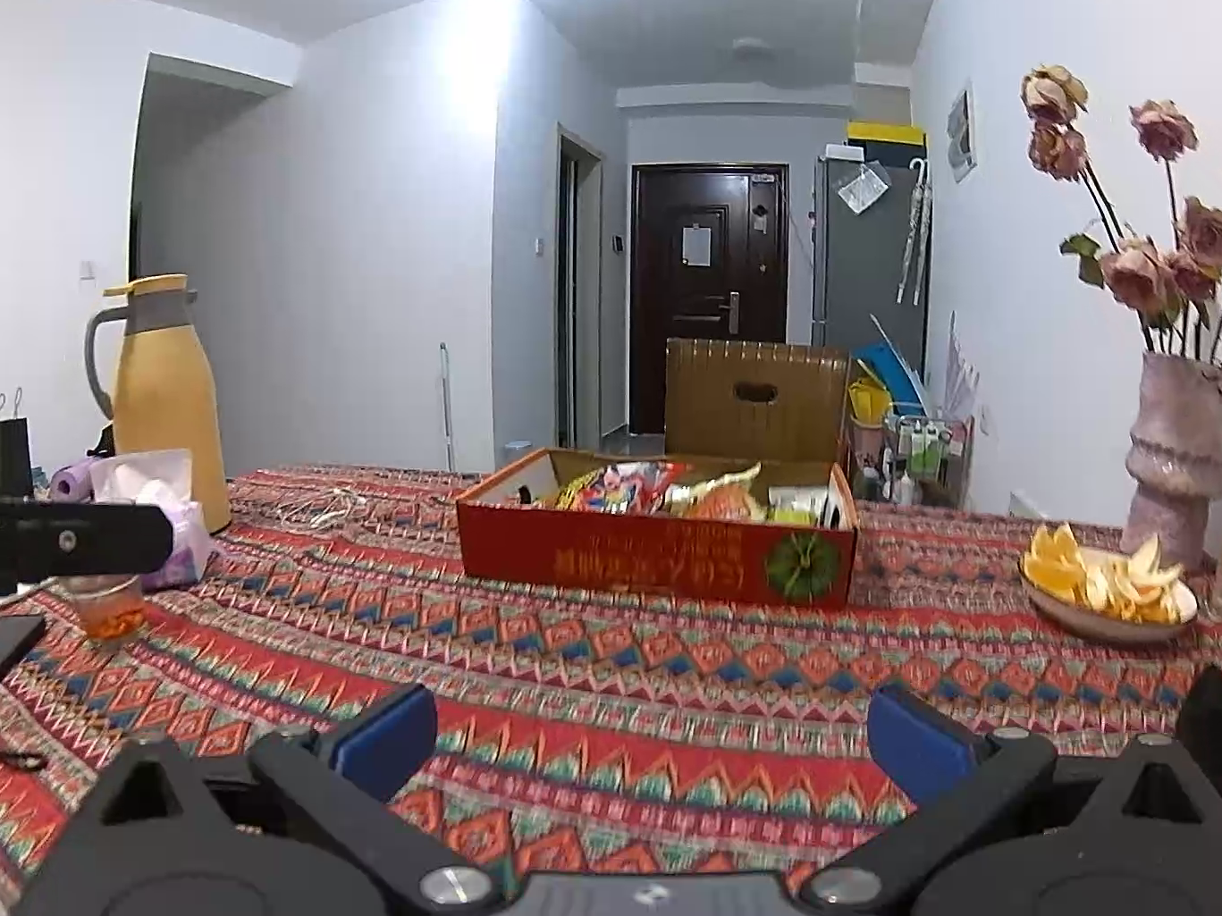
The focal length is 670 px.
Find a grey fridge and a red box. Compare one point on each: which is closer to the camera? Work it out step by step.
Grey fridge: at (858, 249), depth ~ 285.2 cm
Red box: at (520, 544), depth ~ 54.1 cm
Comparison: 54.1 < 285.2
Closer to the camera: red box
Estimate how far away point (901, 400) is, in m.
2.564
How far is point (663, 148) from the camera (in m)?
4.404
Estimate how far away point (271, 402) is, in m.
3.273
